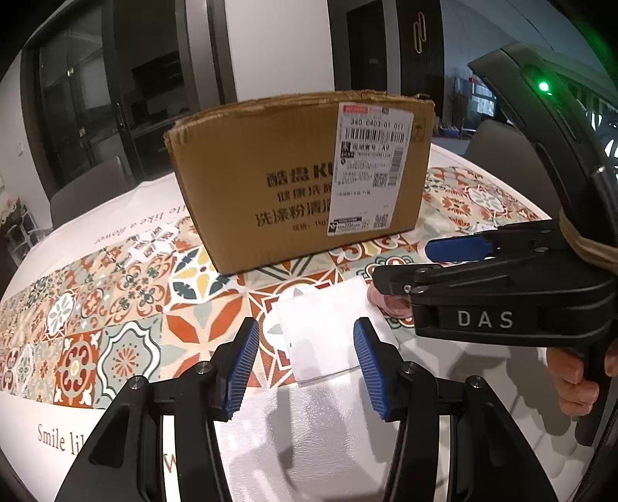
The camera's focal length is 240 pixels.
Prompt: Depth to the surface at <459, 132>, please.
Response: 199.4 cm.

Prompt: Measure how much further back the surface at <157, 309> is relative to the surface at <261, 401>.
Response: 6.4 cm.

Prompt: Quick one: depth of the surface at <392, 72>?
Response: 187.0 cm.

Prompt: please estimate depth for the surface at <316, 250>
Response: 24.2 cm.

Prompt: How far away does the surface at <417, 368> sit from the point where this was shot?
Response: 7.4 cm.

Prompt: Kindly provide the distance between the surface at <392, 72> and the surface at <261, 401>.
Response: 296.1 cm.

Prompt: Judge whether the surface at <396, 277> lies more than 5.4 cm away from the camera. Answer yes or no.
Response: Yes.

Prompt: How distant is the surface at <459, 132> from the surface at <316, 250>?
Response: 287.7 cm.

